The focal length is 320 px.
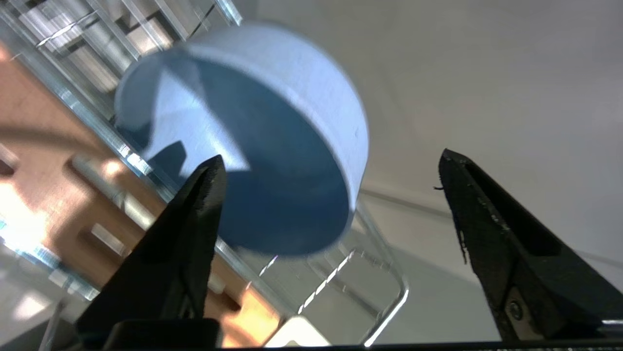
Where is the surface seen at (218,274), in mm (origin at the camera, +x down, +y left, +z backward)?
(49, 48, -165)

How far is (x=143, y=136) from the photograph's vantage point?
0.488 feet

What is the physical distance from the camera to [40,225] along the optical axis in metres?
0.125

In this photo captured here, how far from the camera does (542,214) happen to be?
0.243m

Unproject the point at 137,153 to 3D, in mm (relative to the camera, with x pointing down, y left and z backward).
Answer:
(-12, 76, -138)

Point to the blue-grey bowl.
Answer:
[253, 146]

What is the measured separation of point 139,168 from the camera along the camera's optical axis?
0.138 metres

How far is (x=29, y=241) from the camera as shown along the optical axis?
0.408 ft

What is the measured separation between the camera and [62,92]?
0.121 m

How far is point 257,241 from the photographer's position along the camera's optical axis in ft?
0.589

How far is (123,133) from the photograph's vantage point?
0.136 m

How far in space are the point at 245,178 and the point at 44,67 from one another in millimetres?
105
